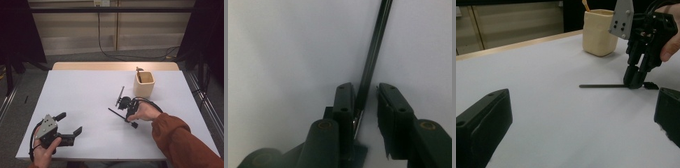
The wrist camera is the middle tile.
Compute the depth of the black pen at (373, 59) in camera coordinates.
[A] 0.17 m [B] 0.28 m [C] 0.10 m [D] 0.48 m
C
Compute the depth of the spot at (348, 153) in camera coordinates.
[A] 0.05 m [B] 0.07 m
B
Compute the depth of the spot at (296, 113) in camera coordinates.
[A] 0.03 m [B] 0.06 m [C] 0.12 m
C
Compute the depth of the spot at (349, 41) in camera coordinates.
[A] 0.03 m [B] 0.10 m [C] 0.06 m [D] 0.02 m
B
